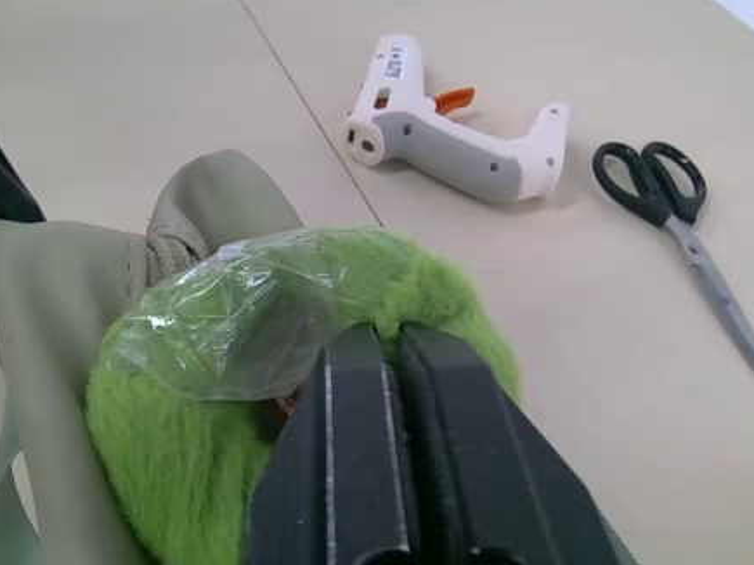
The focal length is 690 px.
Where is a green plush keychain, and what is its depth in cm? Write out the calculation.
Position in the image: (217, 342)
Edges: (122, 506), (442, 260)
Size in pixels = √((442 - 122)² + (506 - 260)²) = 404 px
True size ≈ 6.1 cm
Depth = focal length · true size / size in pixels = 690 · 6.1 / 404 = 10.4 cm
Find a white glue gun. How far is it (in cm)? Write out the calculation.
Position in the image: (396, 123)
Edges: (361, 90), (561, 169)
Size in pixels = √((561 - 361)² + (169 - 90)²) = 215 px
True size ≈ 12.6 cm
Depth = focal length · true size / size in pixels = 690 · 12.6 / 215 = 40.4 cm
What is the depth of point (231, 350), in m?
0.106
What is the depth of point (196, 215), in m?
0.156
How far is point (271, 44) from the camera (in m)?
0.470
